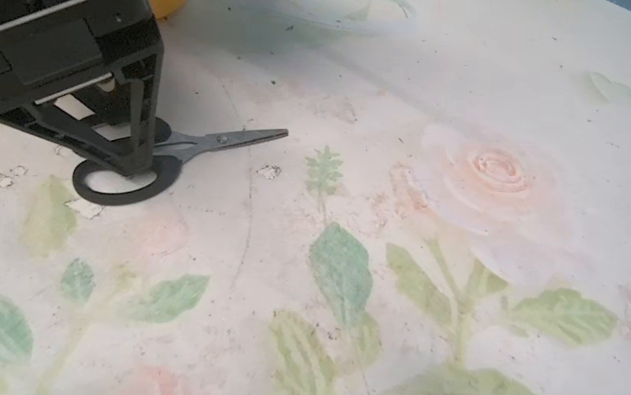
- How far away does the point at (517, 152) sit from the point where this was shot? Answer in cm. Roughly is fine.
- I'd estimate 34cm.
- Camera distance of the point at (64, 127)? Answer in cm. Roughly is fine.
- Its depth is about 21cm.
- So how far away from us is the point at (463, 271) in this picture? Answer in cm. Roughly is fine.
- 27cm, roughly.
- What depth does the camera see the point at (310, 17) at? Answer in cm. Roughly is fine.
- Its depth is about 39cm.
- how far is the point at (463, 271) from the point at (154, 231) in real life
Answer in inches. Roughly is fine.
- approx 6in
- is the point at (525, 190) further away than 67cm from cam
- no
